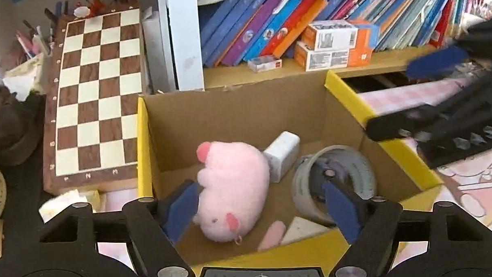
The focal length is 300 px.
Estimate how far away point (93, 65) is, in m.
0.379
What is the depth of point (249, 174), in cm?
30.3
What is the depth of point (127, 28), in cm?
41.7
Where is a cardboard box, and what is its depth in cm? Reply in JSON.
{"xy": [326, 35], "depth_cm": 51.7}
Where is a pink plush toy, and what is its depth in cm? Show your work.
Location: (234, 179)
Edge pixels: (230, 240), (233, 142)
Apparent span = sqrt((233 - 230)**2 + (240 - 142)**2) = 98 px
Real span ~ 10.1 cm
Distance from the camera = focal length * real span / apparent span = 300 * 10.1 / 98 = 30.9 cm
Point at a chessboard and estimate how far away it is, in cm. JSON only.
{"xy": [96, 68], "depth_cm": 37.7}
